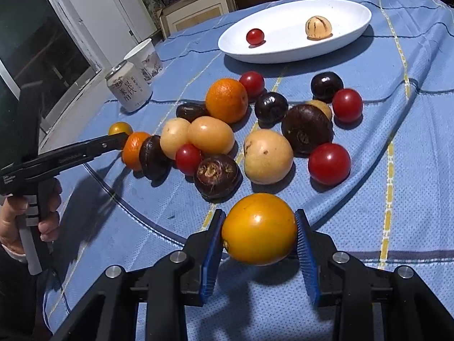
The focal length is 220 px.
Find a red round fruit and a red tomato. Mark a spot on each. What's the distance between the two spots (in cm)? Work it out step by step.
Red round fruit: pixel (330, 161), depth ≈ 14.2 cm
Red tomato: pixel (187, 156), depth ≈ 19.1 cm
Difference across the image ≈ 11.1 cm
Depth difference = 19.1 - 14.2 = 4.9 cm
Total distance = sqrt(difference across the image^2 + depth difference^2) = sqrt(11.1^2 + 4.9^2) = 12.1 cm
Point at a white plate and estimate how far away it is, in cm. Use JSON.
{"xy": [281, 23], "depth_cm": 37.4}
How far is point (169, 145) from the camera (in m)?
0.204
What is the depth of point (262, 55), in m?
0.251
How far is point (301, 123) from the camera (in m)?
0.162
